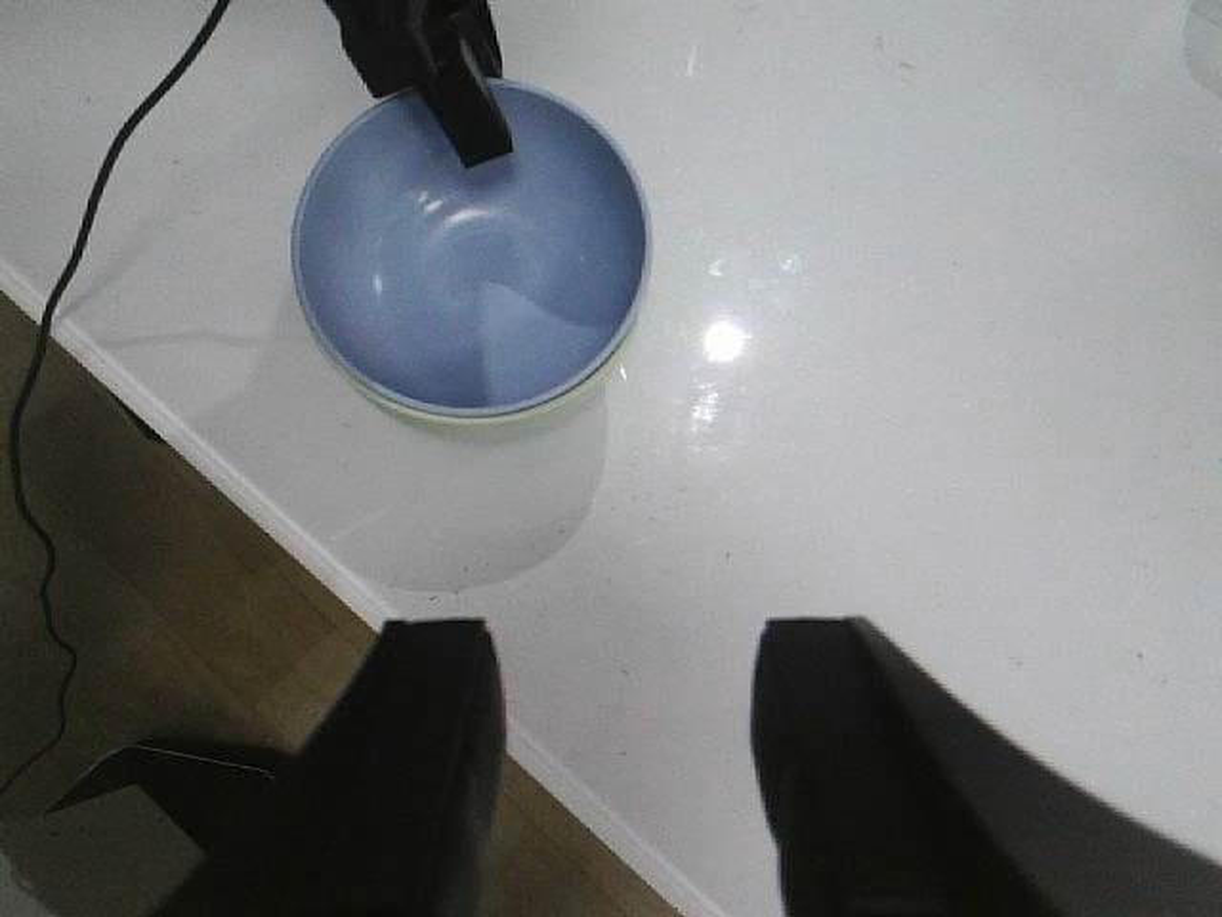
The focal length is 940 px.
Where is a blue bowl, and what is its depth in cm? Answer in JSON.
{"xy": [468, 295], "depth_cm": 40.9}
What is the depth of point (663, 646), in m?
0.369
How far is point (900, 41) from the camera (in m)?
0.523
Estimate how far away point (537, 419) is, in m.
0.360
